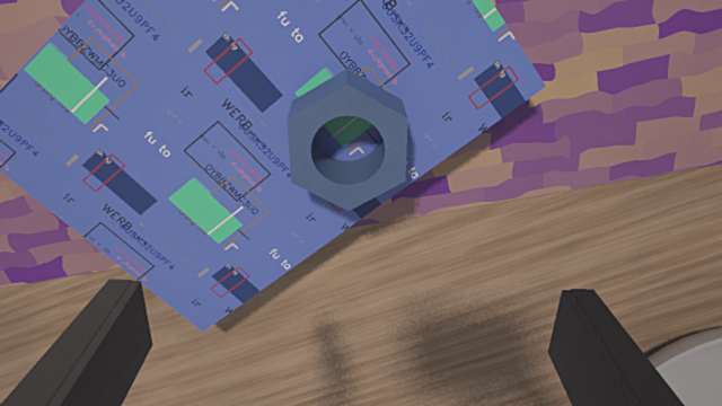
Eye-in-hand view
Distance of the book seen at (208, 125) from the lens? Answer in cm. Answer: 19.0 cm
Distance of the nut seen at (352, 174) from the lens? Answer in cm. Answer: 18.7 cm
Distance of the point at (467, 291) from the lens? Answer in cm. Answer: 25.2 cm
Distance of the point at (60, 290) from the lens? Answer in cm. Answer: 24.5 cm
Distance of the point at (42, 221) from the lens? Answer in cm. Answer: 22.8 cm
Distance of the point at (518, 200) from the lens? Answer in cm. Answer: 23.0 cm
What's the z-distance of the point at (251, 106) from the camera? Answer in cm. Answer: 18.7 cm
